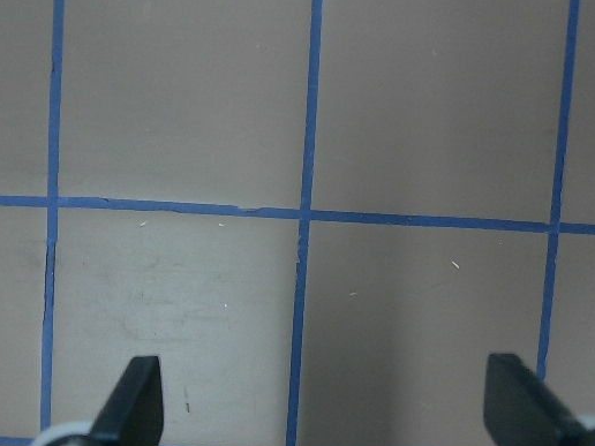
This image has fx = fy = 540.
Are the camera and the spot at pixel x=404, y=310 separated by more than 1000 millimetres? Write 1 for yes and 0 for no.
0

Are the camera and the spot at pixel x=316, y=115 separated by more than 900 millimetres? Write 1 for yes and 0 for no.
0

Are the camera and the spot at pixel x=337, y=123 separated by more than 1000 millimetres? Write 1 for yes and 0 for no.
0

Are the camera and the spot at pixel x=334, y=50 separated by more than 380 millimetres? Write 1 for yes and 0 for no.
1

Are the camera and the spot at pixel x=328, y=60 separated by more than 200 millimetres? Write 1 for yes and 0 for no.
1

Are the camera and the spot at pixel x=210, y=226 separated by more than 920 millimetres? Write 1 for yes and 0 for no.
0

